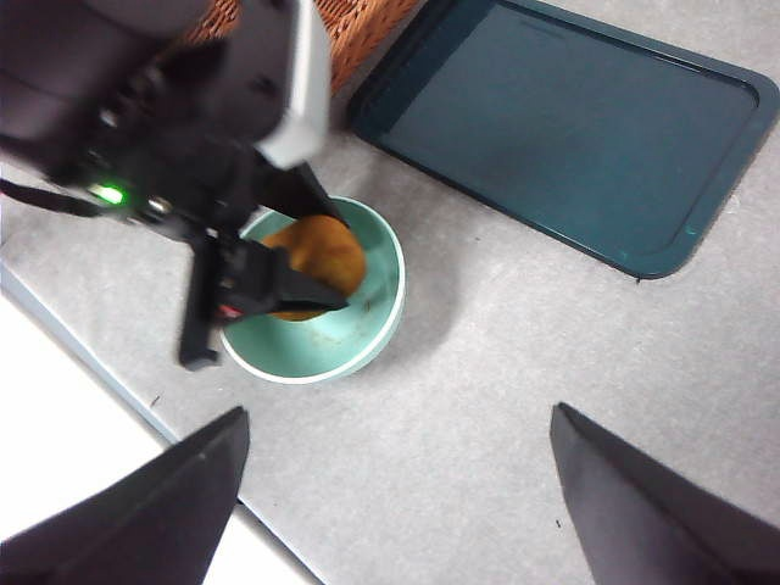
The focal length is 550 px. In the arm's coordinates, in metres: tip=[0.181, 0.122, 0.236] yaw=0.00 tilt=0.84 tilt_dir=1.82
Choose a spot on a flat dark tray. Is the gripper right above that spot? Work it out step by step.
Flat dark tray: pixel (573, 121)
Going straight down, the gripper lands at: (498, 499)
Offset right in the picture ≈ 0.069 m
Offset up in the picture ≈ 0.247 m
Picture right, in the arm's axes = (cos(yaw), sin(yaw)) = (cos(0.00), sin(0.00)) = (1.000, 0.000)
Picture up, in the arm's axes = (-sin(yaw), cos(yaw)) = (0.000, 1.000)
Move = offset right · picture right + offset up · picture up = 0.069 · (1.000, 0.000) + 0.247 · (0.000, 1.000) = (0.069, 0.247) m
New position = tip + move = (0.181, 0.122) + (0.069, 0.247) = (0.250, 0.369) m
Length of the move = √(0.069² + 0.247²) = 0.256 m
Lined up (within 0.02 m)? 0.256 ≥ 0.02, so no
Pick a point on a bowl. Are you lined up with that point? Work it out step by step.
Bowl: pixel (379, 305)
Going straight down, the gripper lands at: (498, 499)
Offset right in the picture ≈ -0.067 m
Offset up in the picture ≈ 0.118 m
Picture right, in the arm's axes = (cos(yaw), sin(yaw)) = (cos(0.00), sin(0.00)) = (1.000, 0.000)
Picture up, in the arm's axes = (-sin(yaw), cos(yaw)) = (0.000, 1.000)
Move = offset right · picture right + offset up · picture up = -0.067 · (1.000, 0.000) + 0.118 · (0.000, 1.000) = (-0.067, 0.118) m
New position = tip + move = (0.181, 0.122) + (-0.067, 0.118) = (0.114, 0.240) m
Length of the move = √((-0.067)² + 0.118²) = 0.136 m
Lined up (within 0.02 m)? 0.136 ≥ 0.02, so no
